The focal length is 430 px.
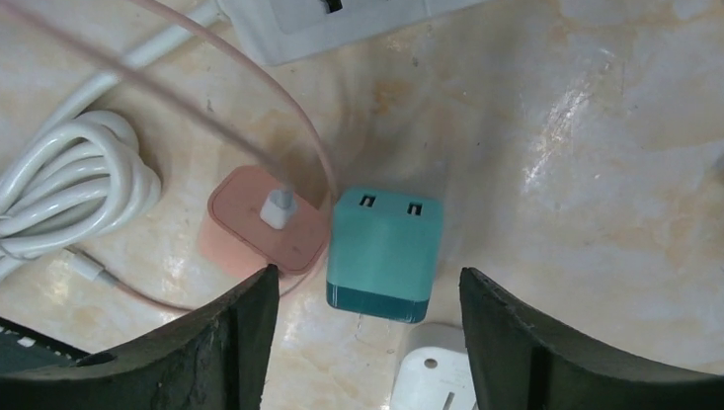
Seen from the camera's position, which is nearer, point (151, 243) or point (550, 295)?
point (550, 295)

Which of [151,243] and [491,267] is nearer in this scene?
[491,267]

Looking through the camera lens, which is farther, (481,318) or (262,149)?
(262,149)

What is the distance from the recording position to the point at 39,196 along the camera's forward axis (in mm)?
182

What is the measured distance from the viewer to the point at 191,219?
0.200 m

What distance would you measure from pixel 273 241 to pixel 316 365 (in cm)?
10.4

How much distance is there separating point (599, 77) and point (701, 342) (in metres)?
0.124

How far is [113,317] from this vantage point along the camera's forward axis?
0.788ft

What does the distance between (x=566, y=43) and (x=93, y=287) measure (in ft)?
0.825

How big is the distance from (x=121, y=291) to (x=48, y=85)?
10.6 centimetres

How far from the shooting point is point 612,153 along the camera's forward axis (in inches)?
5.87

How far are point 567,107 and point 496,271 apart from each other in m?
0.072

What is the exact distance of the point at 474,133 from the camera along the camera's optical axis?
15.7 cm

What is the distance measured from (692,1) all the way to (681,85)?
0.025 metres

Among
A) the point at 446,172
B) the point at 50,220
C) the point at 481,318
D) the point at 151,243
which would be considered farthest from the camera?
the point at 151,243

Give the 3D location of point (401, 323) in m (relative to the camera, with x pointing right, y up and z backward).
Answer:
(0.019, -0.056, -0.201)

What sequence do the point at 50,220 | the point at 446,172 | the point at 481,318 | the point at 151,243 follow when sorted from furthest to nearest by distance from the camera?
the point at 151,243, the point at 50,220, the point at 446,172, the point at 481,318

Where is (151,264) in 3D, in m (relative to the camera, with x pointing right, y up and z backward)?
(-0.105, -0.030, -0.217)

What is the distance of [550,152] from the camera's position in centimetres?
15.4

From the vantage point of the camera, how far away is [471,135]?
0.516 ft

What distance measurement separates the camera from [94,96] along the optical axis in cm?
17.4

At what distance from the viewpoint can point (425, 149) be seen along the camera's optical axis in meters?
0.163

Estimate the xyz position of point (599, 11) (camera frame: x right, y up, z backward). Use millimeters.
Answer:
(75, 61, -133)
